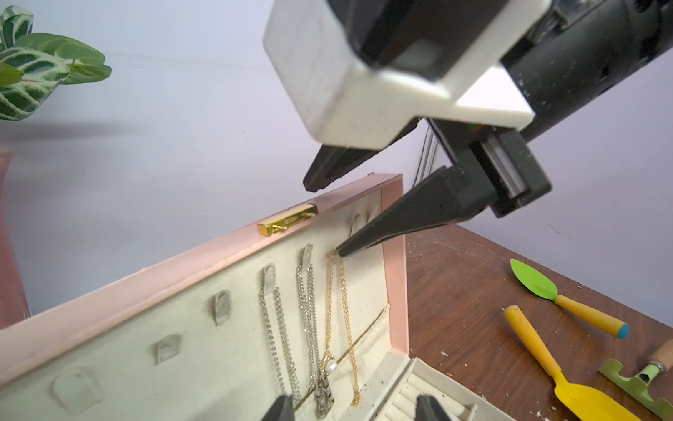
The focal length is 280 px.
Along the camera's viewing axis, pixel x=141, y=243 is 42.1 cm out.
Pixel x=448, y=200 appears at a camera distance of 13.3 cm.
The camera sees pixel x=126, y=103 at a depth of 36.0 cm.
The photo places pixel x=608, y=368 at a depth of 34.0 cm.
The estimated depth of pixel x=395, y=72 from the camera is 6.3 cm.
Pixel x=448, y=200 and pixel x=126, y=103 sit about 39.6 cm from each other.
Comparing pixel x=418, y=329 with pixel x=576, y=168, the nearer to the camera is pixel x=418, y=329.
